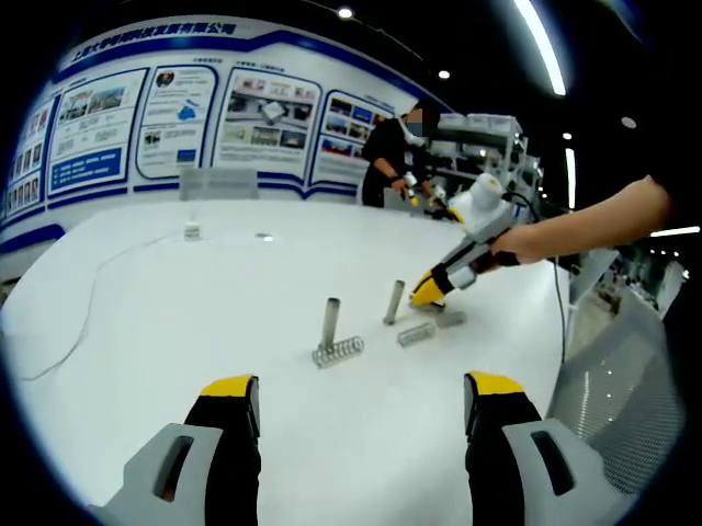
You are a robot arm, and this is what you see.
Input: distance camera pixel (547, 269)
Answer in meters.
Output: Approximately 0.923m
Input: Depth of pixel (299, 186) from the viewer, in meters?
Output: Approximately 2.232m
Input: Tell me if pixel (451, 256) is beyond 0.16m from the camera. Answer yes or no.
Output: Yes
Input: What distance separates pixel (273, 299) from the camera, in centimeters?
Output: Approximately 28.7cm
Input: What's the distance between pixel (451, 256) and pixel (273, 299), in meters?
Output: Approximately 0.257m
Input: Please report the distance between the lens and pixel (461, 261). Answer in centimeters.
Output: Approximately 28.4cm
